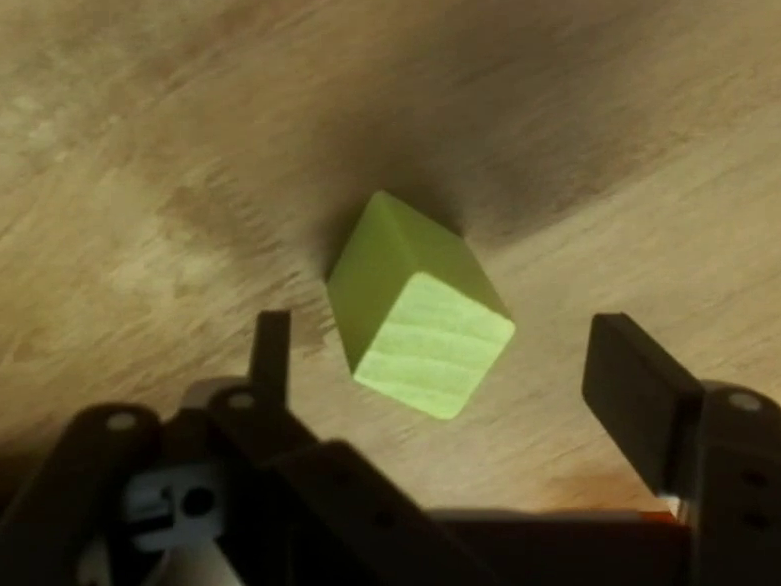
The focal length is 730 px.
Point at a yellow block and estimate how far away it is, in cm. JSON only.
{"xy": [434, 346], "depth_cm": 14.8}
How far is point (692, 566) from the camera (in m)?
0.078
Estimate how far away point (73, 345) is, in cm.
17.9
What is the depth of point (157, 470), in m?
0.111
